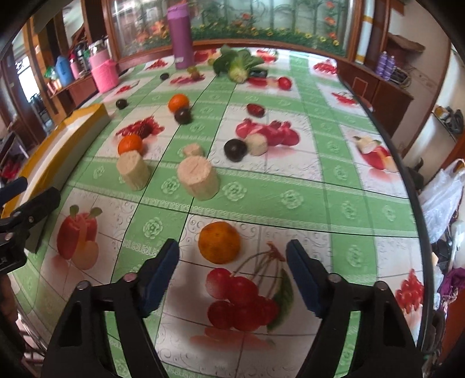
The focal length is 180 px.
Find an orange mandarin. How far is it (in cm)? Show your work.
Position in the image: (219, 241)
Edge pixels: (197, 242), (241, 242)
Span in the image = 241 - 197 = 44 px
True span ≈ 3.2 cm
Distance = focal length × true span / span in the image = 180 × 3.2 / 44 = 13.1 cm
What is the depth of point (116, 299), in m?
0.053
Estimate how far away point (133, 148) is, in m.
0.190
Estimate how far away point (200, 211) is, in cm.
16.5
